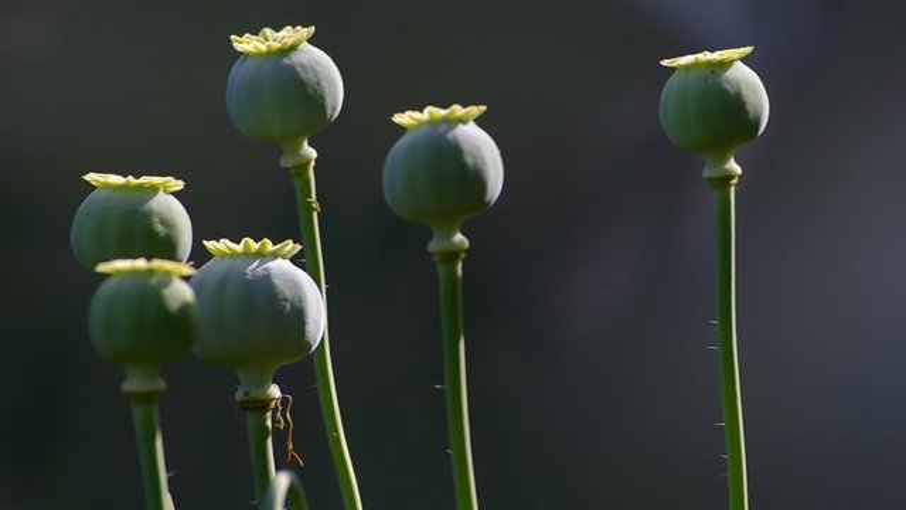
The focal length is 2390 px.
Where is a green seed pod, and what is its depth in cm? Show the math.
Location: (255, 310)
Edges: (245, 238), (268, 394)
Apparent size = √((268 - 245)² + (394 - 238)²) = 158 px
Real size ≈ 4.9 cm
Depth = focal length · real size / apparent size = 2390 · 4.9 / 158 = 74.1 cm
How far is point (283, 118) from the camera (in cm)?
82.8
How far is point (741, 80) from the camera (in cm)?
82.3
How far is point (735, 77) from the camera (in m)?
0.822
